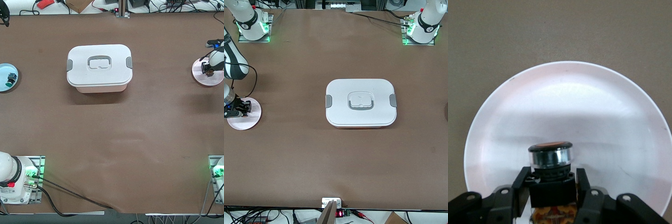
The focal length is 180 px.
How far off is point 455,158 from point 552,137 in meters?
0.103

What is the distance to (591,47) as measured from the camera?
0.167 m

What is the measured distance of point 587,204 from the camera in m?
0.103

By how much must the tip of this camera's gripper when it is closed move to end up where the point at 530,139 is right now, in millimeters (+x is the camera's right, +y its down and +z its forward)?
(-24, -34, 10)

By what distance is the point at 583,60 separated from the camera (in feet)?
0.553

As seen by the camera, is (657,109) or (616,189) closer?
(657,109)

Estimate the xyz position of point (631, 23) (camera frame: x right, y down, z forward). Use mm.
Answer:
(66, -81, 162)

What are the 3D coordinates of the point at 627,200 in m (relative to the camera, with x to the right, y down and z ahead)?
(0.040, 0.052, 0.104)

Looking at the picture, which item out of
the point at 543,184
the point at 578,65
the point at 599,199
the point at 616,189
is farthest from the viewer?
the point at 616,189

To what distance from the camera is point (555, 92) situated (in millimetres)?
165

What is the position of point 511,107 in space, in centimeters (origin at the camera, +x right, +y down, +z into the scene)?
(-4.4, -0.4, 16.8)

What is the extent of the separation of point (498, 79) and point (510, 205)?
11.6cm

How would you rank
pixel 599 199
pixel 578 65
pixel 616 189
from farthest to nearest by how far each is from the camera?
pixel 616 189 → pixel 578 65 → pixel 599 199

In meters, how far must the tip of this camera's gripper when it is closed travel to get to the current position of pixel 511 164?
0.045

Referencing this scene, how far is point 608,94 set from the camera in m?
0.159

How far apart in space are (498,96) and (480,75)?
3.8 centimetres

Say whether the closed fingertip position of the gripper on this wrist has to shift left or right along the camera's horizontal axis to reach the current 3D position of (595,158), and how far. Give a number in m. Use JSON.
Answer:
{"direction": "right", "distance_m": 0.039}

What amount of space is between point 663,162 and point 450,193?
214 mm

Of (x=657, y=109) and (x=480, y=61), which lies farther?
(x=480, y=61)

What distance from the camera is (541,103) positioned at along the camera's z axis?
0.552 ft

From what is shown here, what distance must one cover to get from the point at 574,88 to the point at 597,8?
0.252 ft

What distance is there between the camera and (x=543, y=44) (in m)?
0.170

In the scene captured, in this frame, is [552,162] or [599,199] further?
[552,162]

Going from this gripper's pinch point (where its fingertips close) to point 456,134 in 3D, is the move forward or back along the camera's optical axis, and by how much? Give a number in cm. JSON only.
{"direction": "forward", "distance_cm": 2.1}

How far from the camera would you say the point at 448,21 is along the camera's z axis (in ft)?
0.576

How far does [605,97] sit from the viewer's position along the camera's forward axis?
160mm

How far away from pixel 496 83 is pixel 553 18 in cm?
8.1
